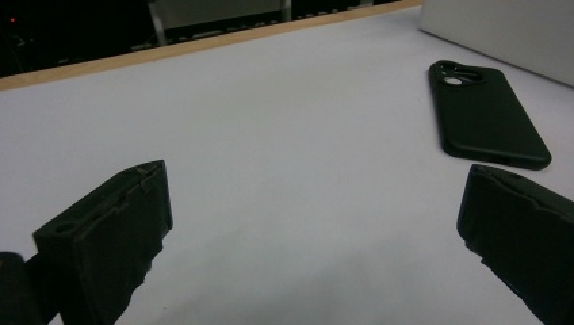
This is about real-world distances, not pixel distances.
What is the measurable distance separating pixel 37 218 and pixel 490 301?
274 mm

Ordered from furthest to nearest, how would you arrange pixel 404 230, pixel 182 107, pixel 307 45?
1. pixel 307 45
2. pixel 182 107
3. pixel 404 230

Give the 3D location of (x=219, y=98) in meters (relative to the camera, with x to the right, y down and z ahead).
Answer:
(-0.069, -0.066, 0.301)

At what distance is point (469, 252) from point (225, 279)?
0.466 ft

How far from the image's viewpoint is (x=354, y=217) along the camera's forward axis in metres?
0.192

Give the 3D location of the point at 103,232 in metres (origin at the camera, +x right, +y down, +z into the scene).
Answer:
(-0.039, 0.015, 0.062)

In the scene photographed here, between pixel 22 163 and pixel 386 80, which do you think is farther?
pixel 386 80

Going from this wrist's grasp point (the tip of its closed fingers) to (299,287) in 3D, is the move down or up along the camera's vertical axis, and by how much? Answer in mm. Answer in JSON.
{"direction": "down", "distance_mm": 59}

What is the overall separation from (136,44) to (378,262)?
6.220ft

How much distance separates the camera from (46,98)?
0.302 metres

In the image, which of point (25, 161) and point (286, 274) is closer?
point (286, 274)

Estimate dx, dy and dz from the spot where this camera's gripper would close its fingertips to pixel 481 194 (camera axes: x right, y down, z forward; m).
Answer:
(0.045, 0.001, -0.032)

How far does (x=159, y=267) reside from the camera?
0.543 ft

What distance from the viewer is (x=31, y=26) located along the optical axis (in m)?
1.499

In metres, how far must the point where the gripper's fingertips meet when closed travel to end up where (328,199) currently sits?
0.093

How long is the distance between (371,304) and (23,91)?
39.4 cm

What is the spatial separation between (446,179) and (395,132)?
6.2cm

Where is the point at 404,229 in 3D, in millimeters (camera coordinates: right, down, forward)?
(74, 42, 185)

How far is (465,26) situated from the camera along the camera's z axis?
381mm

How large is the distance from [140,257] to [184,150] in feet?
0.573

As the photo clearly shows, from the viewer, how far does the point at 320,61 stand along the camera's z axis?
0.366 m

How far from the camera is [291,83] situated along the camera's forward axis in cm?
32.5

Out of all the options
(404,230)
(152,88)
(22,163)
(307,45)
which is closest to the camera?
(404,230)

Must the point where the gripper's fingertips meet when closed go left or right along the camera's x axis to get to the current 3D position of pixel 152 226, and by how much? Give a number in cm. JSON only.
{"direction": "left", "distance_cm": 4.7}

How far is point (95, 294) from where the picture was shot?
0.060m

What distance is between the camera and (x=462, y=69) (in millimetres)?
325

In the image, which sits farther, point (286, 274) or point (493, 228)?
point (286, 274)
